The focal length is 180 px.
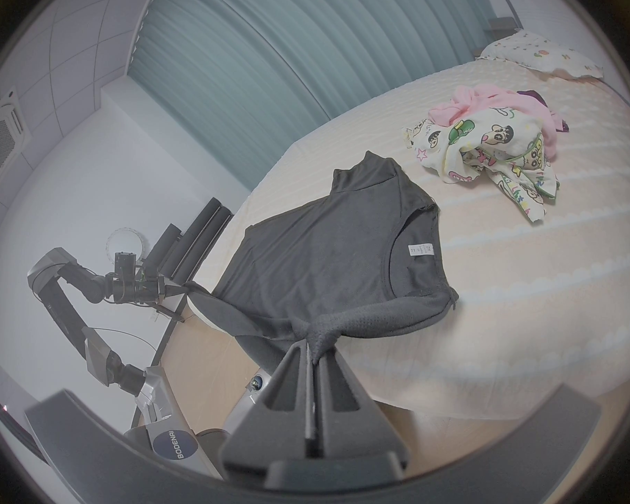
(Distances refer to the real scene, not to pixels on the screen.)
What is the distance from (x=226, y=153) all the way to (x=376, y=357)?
276.7 cm

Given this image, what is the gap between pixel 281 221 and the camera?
52.1 centimetres

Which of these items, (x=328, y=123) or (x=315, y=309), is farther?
(x=328, y=123)

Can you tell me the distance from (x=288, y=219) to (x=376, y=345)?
401 mm

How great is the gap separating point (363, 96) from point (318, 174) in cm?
120.4

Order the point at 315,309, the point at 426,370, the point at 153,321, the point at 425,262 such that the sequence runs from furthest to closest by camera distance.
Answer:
the point at 153,321, the point at 315,309, the point at 425,262, the point at 426,370

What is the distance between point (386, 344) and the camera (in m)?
0.183

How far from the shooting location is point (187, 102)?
4.796ft

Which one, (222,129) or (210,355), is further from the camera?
(222,129)

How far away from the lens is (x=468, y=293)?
0.157 m

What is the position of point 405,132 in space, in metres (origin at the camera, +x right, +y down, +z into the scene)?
(0.214, -0.278, 0.345)

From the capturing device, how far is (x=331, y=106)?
4.269 feet

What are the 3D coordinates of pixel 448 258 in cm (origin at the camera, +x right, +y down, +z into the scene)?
(16.6, 0.9, 19.4)

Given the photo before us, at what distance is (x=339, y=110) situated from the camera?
131.8 cm

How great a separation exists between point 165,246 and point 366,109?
2.381 m

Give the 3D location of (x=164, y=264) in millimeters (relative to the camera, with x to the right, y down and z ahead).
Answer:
(-1748, 152, 1688)

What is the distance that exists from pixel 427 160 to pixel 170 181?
2674 millimetres

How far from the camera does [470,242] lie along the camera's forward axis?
0.605 ft

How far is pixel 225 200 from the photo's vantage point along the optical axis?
236.2 centimetres

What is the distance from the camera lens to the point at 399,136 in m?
0.429

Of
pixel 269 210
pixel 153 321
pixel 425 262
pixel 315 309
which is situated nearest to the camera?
pixel 425 262

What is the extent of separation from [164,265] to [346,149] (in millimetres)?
2226

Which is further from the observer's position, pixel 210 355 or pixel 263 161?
pixel 263 161
